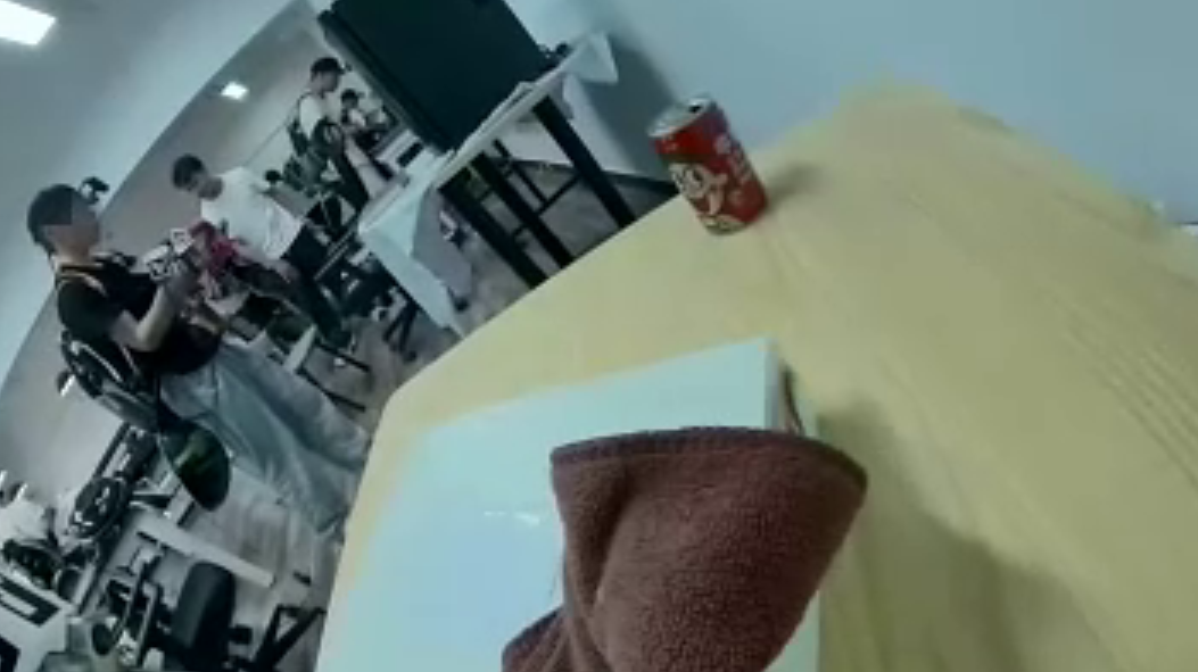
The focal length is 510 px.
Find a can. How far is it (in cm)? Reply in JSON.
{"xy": [694, 144], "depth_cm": 31.0}
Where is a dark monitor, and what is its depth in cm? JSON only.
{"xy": [438, 42], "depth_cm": 108.5}
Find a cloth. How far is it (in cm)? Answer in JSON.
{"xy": [701, 537], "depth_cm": 10.1}
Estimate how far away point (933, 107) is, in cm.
32.1
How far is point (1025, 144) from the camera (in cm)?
25.6
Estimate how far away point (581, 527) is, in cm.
11.4
